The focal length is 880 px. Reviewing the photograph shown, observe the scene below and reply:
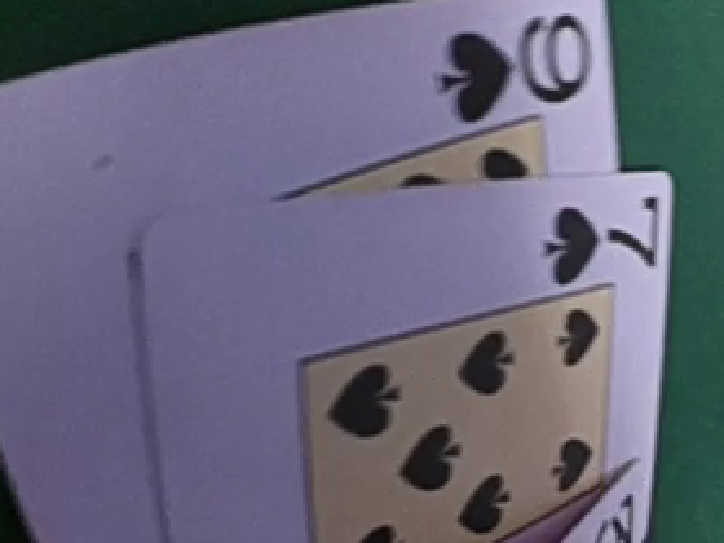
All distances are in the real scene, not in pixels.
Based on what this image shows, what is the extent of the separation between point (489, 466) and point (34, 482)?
2.34 inches

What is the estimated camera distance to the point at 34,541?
0.067 metres

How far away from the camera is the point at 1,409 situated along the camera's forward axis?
0.064m

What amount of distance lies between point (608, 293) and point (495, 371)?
0.026 m

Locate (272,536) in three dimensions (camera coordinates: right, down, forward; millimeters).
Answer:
(-9, 26, 84)

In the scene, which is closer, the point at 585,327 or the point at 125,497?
the point at 125,497

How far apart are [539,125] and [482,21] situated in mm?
16

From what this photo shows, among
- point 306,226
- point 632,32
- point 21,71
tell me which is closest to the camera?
point 21,71

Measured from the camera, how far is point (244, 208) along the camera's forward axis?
0.078m

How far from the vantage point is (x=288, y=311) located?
83 millimetres

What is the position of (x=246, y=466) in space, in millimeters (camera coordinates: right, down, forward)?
(-11, 18, 81)

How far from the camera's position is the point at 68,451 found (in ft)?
0.225

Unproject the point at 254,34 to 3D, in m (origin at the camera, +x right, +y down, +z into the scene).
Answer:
(-0.010, -0.021, 0.077)

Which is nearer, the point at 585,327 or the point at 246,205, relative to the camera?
the point at 246,205

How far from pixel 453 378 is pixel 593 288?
0.030 m

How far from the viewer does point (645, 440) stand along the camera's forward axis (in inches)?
5.30

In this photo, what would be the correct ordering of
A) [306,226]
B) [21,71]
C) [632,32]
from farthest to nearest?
[632,32] → [306,226] → [21,71]

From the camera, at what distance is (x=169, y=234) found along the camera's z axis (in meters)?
0.073

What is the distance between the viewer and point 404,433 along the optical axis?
0.096 m

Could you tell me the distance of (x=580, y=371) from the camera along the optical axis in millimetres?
118

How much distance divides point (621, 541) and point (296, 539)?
67 millimetres

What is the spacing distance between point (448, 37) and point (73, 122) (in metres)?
0.044
